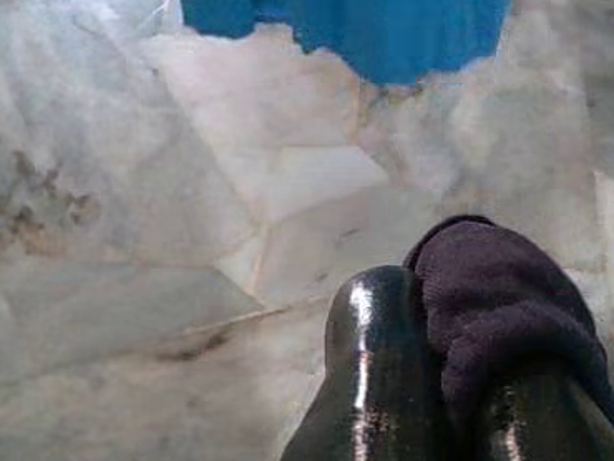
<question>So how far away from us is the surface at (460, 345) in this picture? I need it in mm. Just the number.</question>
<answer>64</answer>
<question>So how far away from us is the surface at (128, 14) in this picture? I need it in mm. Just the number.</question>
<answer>1065</answer>
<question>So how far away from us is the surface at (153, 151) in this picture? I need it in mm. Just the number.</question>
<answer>926</answer>
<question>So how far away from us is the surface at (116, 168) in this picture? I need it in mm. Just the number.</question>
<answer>921</answer>
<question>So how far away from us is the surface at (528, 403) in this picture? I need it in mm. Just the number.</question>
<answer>59</answer>
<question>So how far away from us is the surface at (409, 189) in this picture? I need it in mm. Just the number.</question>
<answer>836</answer>
